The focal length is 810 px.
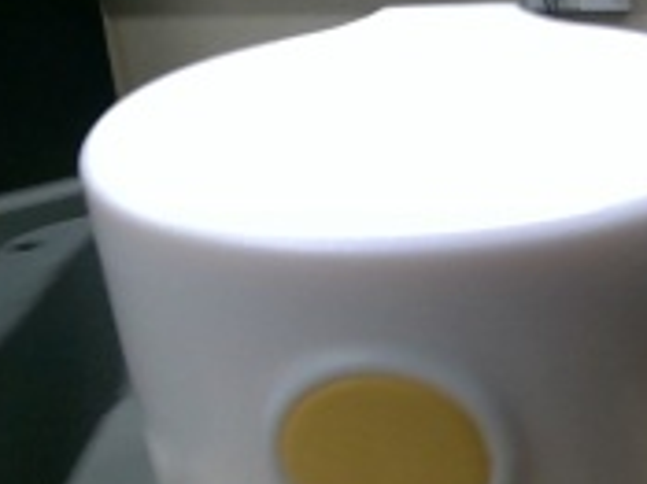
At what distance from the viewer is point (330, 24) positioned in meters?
1.600

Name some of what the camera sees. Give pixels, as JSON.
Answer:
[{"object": "white cap", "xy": [434, 319]}]

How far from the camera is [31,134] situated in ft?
5.012

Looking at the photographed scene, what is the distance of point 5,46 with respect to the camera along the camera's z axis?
1462 mm

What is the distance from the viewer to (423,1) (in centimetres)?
151.1
